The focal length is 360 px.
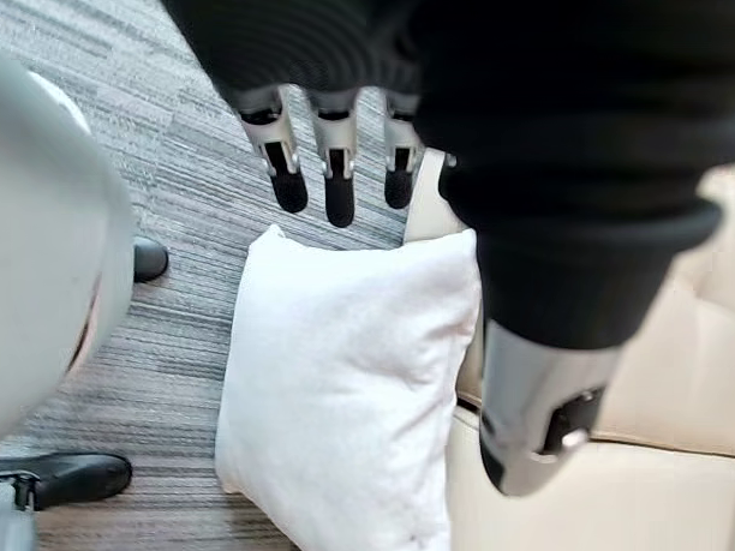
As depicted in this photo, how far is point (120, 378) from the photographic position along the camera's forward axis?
1.664 feet

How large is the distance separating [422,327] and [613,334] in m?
0.27

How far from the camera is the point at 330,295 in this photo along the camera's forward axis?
0.39 metres

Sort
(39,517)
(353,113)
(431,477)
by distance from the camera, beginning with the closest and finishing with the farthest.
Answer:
(353,113) → (431,477) → (39,517)

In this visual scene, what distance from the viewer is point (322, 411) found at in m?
0.35

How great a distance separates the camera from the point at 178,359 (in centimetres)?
53.8

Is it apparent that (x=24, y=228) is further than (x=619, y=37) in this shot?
Yes

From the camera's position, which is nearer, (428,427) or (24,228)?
(24,228)

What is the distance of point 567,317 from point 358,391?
0.980 ft

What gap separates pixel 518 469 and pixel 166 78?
647 millimetres

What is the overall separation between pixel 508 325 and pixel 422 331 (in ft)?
0.87

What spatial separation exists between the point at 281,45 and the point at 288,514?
41.6 cm

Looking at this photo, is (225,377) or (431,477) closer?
(431,477)

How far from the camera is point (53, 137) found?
18.4 centimetres

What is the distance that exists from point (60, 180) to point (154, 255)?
0.36m

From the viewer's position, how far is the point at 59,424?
477 millimetres

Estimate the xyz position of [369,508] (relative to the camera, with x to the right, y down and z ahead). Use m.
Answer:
(0.002, 0.204, 0.317)

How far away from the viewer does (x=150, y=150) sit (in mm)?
528

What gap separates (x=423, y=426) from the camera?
31.9 centimetres

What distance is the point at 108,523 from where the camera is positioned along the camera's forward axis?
499 millimetres

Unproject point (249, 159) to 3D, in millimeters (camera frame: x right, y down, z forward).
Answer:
(-186, -185, 586)

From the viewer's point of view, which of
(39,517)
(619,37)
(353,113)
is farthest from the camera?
(39,517)

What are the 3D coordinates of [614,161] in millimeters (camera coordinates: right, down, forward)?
(33, -15, 49)
